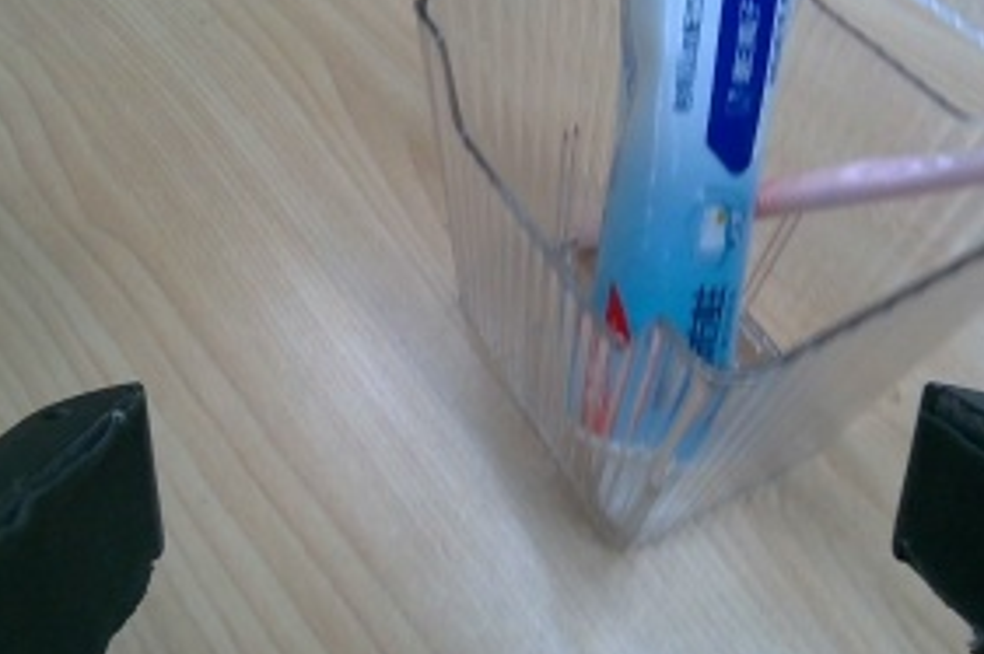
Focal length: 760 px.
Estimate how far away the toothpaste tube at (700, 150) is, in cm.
15.0
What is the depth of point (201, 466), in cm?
22.3
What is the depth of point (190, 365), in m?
0.24
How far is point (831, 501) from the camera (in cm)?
21.0
